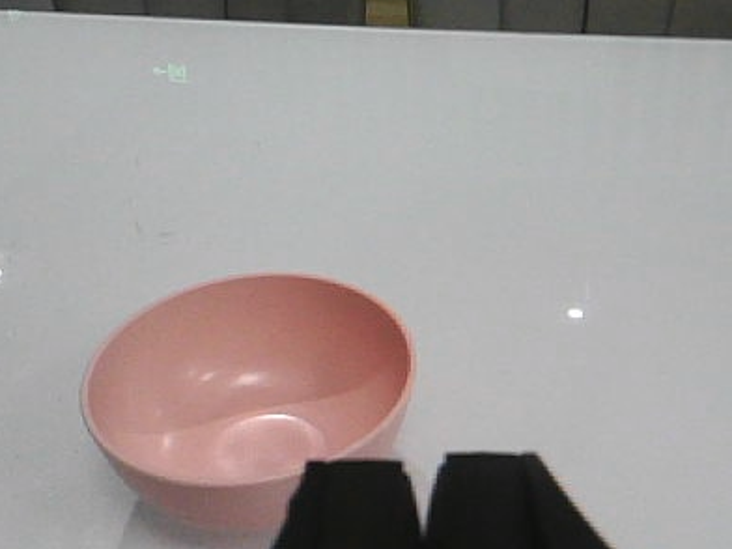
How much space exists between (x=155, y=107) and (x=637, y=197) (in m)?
0.386

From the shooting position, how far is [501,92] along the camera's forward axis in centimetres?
75.2

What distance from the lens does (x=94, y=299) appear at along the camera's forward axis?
0.523 m

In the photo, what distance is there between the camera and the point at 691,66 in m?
0.787

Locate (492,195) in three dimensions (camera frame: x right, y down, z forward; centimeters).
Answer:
(8.4, -5.3, 61.0)

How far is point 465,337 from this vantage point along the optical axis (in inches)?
18.99

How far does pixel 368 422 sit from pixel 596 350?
0.451ft

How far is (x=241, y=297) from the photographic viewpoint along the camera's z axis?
1.400ft

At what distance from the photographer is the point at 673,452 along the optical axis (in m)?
0.408

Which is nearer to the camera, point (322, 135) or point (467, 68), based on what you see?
point (322, 135)

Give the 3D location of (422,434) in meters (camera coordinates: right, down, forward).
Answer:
(0.026, 0.074, 0.423)

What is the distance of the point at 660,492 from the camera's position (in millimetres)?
389

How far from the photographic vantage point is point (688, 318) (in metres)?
0.490

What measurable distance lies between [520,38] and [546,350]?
0.467 m

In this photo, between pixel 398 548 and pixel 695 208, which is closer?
pixel 398 548

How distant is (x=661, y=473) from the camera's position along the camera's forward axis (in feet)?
1.306

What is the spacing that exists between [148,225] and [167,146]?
0.115 metres

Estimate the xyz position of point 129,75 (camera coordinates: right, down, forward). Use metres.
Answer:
(-0.204, -0.172, 0.807)

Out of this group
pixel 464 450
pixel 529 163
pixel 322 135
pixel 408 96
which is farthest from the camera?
pixel 408 96

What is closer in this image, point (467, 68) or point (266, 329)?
point (266, 329)

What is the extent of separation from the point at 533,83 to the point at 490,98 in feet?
0.160

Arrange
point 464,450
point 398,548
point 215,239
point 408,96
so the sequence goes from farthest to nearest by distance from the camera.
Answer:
point 408,96 → point 215,239 → point 464,450 → point 398,548

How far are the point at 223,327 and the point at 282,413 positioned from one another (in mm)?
48
